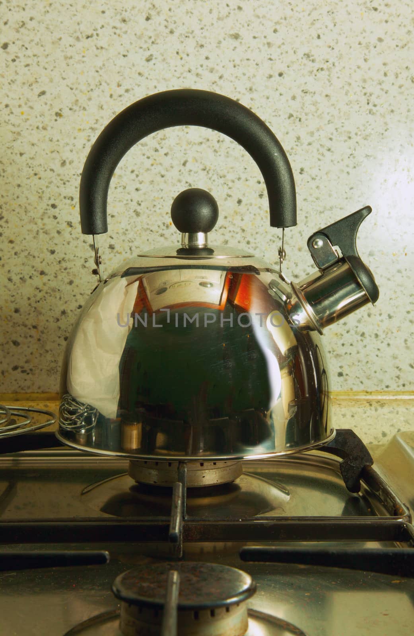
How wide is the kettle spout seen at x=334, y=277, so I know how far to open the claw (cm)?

approximately 5 centimetres

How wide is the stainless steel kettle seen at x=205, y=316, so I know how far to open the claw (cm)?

approximately 19 centimetres

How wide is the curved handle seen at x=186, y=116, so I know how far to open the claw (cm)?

approximately 13 centimetres

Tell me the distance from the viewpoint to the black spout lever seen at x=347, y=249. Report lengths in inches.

approximately 25 inches

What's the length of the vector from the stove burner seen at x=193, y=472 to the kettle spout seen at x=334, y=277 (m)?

approximately 0.17 metres

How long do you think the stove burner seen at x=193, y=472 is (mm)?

approximately 76 millimetres

